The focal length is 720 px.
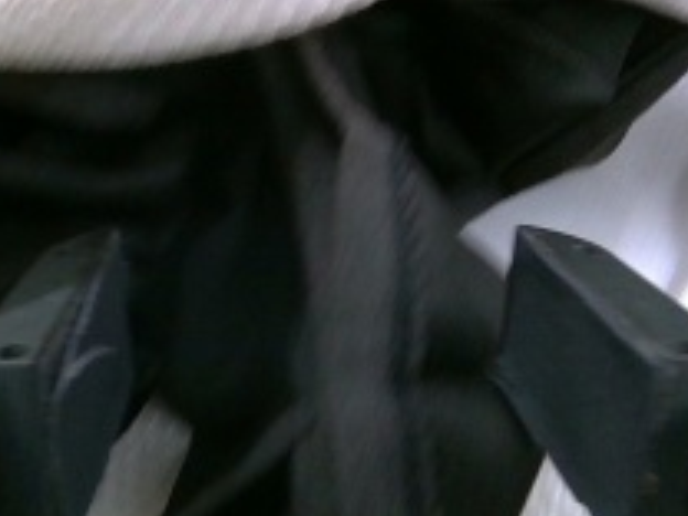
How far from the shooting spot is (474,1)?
0.499 ft

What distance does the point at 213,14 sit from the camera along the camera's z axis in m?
0.103

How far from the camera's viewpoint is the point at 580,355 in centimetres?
8.5

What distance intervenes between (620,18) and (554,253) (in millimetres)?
84

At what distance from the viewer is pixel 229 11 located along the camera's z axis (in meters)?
0.104

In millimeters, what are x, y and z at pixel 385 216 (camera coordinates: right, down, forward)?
(7, -7, 124)

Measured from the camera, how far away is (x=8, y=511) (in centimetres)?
7.0

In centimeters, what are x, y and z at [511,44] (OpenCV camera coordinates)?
(3.5, -4.5, 15.6)

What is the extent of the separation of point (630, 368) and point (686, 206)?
0.560ft

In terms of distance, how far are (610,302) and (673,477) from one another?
19 millimetres

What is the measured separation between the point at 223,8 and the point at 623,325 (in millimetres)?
68

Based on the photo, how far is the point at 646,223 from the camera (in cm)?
22.2

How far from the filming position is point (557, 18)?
6.04 inches

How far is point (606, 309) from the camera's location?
0.271 feet

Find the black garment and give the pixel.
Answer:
[325, 335]
